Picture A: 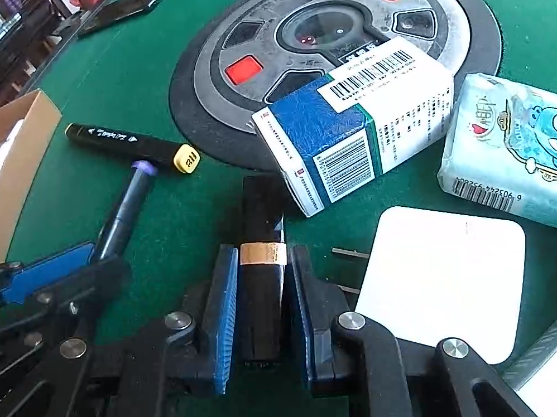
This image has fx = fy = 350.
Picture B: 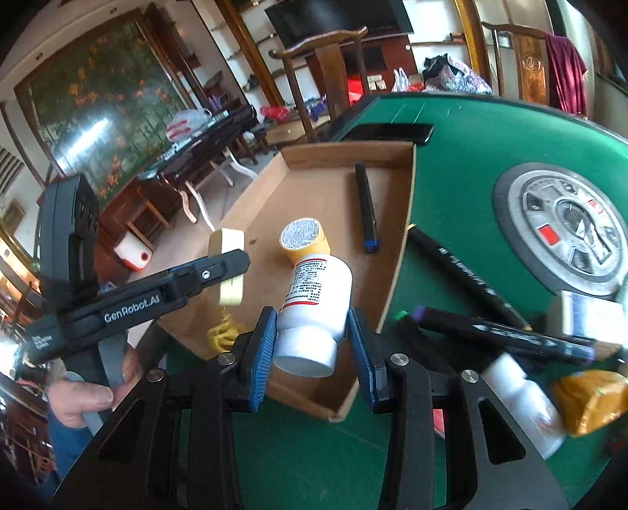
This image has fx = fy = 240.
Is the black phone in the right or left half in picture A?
left

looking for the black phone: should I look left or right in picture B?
right

